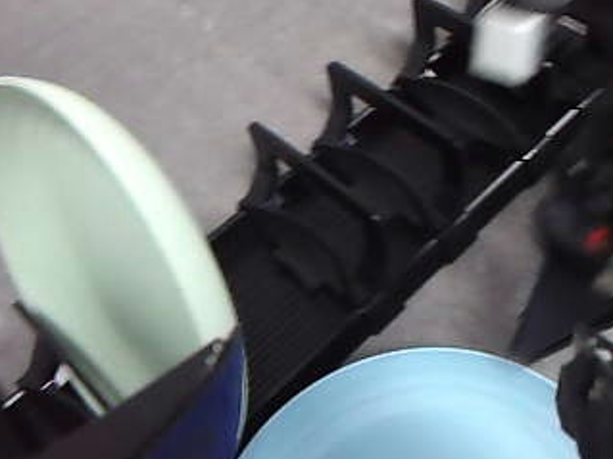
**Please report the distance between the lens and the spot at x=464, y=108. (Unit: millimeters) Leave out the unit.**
512

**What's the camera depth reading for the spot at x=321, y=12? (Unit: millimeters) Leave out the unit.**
649

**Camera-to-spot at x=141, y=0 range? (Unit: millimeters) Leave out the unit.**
698

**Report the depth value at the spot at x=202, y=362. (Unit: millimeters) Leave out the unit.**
120

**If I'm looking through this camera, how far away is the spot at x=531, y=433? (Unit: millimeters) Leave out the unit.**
425

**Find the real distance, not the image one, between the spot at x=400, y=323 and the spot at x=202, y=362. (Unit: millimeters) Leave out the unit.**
372

